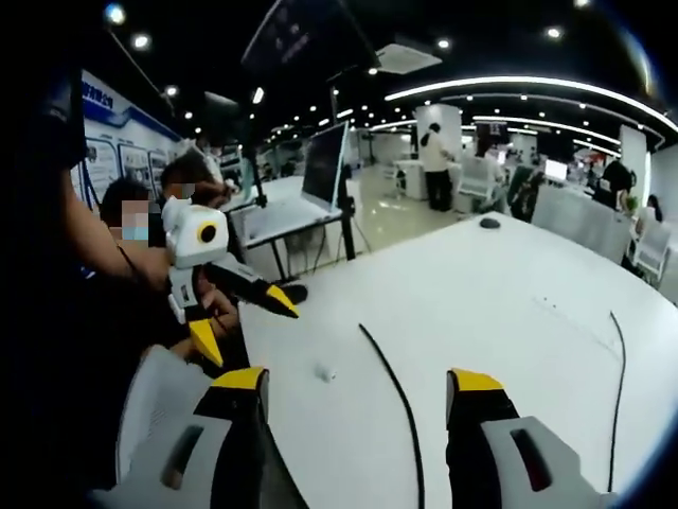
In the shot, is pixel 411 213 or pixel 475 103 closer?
pixel 411 213

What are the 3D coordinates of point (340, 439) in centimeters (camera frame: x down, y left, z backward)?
(22.9, 1.0, -22.5)

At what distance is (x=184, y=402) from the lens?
186 mm

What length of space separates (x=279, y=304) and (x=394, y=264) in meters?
0.42

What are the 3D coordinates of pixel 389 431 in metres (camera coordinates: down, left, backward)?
(0.219, -0.053, -0.229)

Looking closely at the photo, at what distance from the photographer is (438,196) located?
10.929ft

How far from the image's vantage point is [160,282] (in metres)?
0.22

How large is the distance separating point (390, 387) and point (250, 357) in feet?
0.83

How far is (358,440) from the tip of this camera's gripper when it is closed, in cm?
19.2

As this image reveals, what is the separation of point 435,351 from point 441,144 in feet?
11.15

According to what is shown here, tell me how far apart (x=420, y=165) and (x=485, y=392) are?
410.4 cm

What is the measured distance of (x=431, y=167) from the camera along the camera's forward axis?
3.09m

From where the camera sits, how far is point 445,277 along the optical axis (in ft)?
1.73

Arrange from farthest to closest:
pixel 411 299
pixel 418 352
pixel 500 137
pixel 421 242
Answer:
pixel 500 137 → pixel 421 242 → pixel 411 299 → pixel 418 352

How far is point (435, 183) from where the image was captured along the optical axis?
324.8 centimetres

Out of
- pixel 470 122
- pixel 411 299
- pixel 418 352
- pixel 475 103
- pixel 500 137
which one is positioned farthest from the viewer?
pixel 470 122

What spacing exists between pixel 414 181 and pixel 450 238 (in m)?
3.50

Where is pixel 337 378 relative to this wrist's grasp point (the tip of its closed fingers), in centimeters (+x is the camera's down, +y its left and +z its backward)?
(11.8, 2.1, -19.2)

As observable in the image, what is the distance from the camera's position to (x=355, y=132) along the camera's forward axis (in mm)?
5139

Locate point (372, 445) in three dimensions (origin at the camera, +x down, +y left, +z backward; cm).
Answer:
(23.1, -3.0, -21.3)

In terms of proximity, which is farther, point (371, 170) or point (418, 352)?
point (371, 170)

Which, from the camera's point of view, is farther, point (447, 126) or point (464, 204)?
point (447, 126)

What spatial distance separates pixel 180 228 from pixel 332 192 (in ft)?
1.35

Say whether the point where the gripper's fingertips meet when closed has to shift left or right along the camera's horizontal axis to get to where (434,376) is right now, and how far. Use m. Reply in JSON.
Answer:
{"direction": "right", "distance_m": 0.128}

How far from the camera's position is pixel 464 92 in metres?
3.59

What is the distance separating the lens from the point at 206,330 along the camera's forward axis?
0.637 ft

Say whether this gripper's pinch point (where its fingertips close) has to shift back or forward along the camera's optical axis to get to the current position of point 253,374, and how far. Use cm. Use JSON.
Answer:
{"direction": "back", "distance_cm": 3.6}
